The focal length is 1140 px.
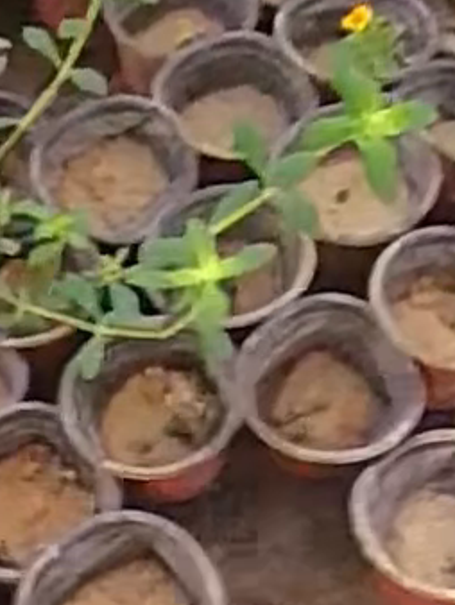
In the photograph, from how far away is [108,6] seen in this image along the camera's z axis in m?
0.800

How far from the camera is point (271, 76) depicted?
30.15 inches

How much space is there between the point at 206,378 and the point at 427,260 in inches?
5.86

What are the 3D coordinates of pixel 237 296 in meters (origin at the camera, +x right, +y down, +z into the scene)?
(0.006, -0.003, 0.702)

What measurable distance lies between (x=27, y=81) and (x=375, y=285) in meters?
0.265

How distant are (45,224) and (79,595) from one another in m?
0.212

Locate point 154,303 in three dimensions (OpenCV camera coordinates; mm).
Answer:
(-41, 1, 649)

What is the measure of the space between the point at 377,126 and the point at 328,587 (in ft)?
0.837

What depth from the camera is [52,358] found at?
2.148ft

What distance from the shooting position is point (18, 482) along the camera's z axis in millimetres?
642

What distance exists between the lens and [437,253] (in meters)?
0.690

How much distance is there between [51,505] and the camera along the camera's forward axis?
640 millimetres

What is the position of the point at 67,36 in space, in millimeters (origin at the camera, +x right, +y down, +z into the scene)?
(-95, -156, 683)

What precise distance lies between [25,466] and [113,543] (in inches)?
3.36

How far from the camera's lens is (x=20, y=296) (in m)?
0.661

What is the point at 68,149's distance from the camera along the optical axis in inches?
29.34

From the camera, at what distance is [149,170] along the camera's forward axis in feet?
2.447

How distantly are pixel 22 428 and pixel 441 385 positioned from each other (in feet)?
0.789
